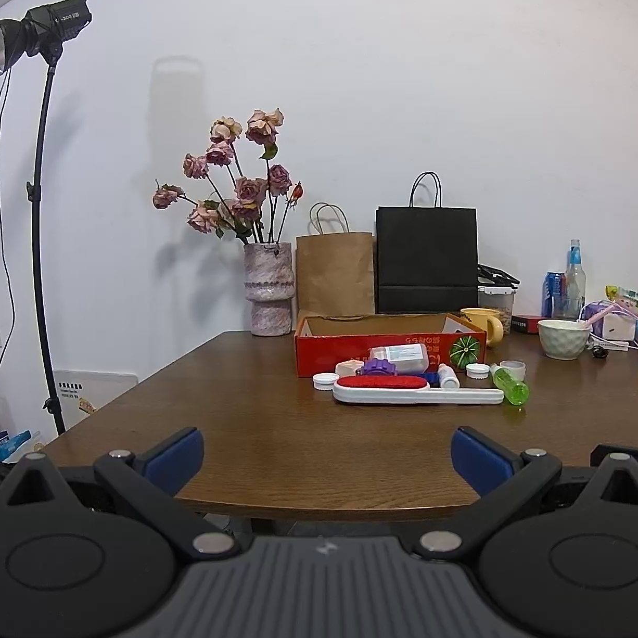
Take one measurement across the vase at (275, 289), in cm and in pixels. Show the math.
Real size ≈ 12.8 cm
Opposite edges: (245, 290), (294, 289)
Size in pixels = √((294 - 245)² + (290 - 289)²) = 49 px
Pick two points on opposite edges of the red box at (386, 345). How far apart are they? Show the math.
Real size ≈ 32.8 cm
Opposite edges: (295, 345), (485, 345)
Size in pixels = 485 - 295 = 190 px
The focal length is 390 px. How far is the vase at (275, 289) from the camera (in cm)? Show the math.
Depth = focal length × real size / size in pixels = 390 × 12.8 / 49 = 101.9 cm
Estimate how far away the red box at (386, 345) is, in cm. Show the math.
Depth = focal length × real size / size in pixels = 390 × 32.8 / 190 = 67.3 cm
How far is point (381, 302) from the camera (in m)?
0.961
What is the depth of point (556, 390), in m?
0.529
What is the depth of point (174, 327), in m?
1.145
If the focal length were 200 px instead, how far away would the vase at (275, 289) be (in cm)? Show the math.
Depth = focal length × real size / size in pixels = 200 × 12.8 / 49 = 52.2 cm
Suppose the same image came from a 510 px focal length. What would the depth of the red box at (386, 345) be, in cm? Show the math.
Depth = focal length × real size / size in pixels = 510 × 32.8 / 190 = 88.0 cm
